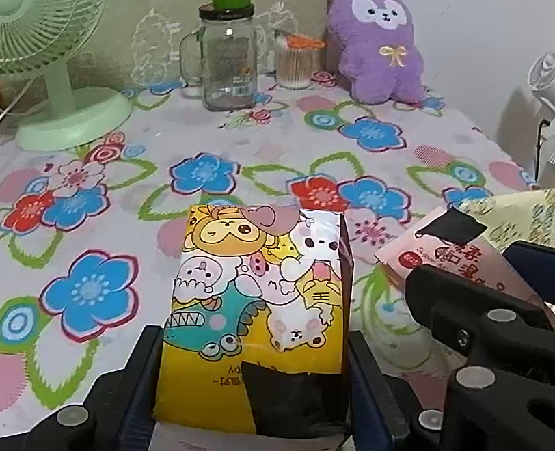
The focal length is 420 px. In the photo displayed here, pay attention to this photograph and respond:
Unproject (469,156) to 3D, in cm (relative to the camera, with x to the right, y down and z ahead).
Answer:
(23.9, -8.6, 48.0)

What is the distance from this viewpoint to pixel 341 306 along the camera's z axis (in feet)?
0.37

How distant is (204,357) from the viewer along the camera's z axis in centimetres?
9.6

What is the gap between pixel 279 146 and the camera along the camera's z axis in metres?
0.48

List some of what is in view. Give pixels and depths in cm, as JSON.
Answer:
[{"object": "yellow cartoon tissue pack", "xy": [255, 318], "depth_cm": 10.7}, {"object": "floral table", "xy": [122, 188], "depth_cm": 41.1}]

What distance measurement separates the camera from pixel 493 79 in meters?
0.77

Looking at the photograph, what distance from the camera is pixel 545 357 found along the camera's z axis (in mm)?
64

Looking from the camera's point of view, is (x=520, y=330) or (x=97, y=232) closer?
(x=520, y=330)

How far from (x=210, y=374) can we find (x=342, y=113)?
0.51 metres

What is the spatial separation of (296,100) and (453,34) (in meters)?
0.38

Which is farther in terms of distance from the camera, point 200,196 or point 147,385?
point 200,196

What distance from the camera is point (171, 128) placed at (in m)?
0.52

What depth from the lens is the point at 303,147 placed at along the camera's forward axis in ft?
1.57

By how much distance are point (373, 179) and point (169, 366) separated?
36.8 cm

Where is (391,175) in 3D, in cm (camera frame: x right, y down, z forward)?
(12.2, -5.3, 43.8)

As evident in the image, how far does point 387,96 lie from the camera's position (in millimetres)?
575

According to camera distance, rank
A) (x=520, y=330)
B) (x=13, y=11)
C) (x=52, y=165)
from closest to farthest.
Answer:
(x=520, y=330)
(x=13, y=11)
(x=52, y=165)

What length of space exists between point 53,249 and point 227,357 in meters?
0.31
